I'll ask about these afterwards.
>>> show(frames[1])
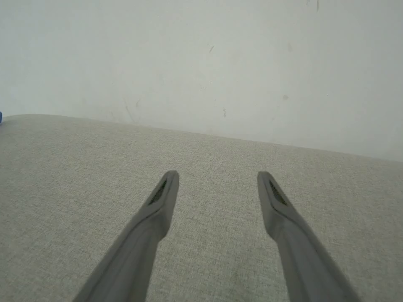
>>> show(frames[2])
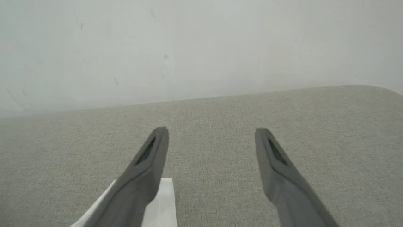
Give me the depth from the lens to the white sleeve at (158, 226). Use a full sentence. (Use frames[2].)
The photo places the white sleeve at (158, 226) at a depth of 20.2 centimeters.

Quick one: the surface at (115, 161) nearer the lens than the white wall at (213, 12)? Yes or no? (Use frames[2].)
Yes.

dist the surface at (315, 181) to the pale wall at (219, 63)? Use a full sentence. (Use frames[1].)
Measured point to point, the surface at (315, 181) and the pale wall at (219, 63) are 30.2 centimeters apart.

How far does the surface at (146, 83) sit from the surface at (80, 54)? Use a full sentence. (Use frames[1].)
The surface at (80, 54) and the surface at (146, 83) sit about 18.5 centimeters from each other.

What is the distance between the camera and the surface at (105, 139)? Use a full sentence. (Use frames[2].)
The distance between the lens and the surface at (105, 139) is 32.5 centimeters.

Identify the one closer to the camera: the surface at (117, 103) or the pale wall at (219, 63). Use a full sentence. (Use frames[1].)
The surface at (117, 103) and the pale wall at (219, 63) differ in depth, and the closer of them is the pale wall at (219, 63).

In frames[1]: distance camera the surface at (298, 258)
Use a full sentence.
Seen from the camera, the surface at (298, 258) lies at a depth of 6.1 centimeters.

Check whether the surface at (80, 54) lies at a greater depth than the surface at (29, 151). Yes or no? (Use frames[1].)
Yes.

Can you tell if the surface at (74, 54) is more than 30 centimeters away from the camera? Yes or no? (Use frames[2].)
Yes.

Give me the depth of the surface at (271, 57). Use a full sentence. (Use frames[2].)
Measured from the camera, the surface at (271, 57) is 48.7 centimeters away.

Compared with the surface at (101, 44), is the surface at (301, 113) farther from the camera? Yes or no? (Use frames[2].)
No.

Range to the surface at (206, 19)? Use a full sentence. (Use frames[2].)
The distance between the camera and the surface at (206, 19) comes out to 45.0 centimeters.

